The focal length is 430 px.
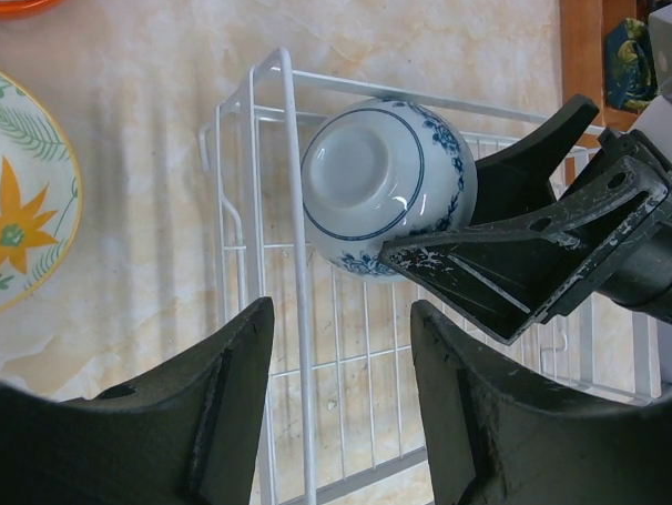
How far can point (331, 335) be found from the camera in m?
0.35

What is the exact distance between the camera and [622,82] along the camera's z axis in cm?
48.8

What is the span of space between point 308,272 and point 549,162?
0.19 m

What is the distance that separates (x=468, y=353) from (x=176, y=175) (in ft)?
0.83

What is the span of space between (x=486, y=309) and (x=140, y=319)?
21.3cm

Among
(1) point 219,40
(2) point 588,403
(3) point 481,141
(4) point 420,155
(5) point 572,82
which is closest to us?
(2) point 588,403

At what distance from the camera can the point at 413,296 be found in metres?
0.40

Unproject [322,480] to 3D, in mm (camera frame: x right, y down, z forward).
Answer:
(-11, 185, 349)

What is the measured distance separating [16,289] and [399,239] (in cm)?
18.3

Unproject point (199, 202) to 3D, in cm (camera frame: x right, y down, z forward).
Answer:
(-9.5, -3.5, 30.2)

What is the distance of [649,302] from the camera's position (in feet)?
0.71

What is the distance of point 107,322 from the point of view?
270 millimetres

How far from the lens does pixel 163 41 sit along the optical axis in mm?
291

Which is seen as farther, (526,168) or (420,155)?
(526,168)

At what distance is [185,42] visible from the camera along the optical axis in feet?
0.98

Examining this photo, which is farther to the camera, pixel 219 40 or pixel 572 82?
pixel 572 82

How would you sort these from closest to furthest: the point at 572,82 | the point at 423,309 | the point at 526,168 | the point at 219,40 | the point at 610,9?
the point at 423,309 → the point at 526,168 → the point at 219,40 → the point at 572,82 → the point at 610,9

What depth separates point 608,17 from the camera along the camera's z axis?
0.56m

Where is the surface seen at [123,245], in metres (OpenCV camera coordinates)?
(-0.135, -0.004, 0.276)

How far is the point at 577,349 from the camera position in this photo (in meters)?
0.55

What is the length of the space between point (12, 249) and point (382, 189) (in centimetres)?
19.0

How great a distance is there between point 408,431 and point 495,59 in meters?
0.40

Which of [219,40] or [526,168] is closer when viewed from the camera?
[526,168]
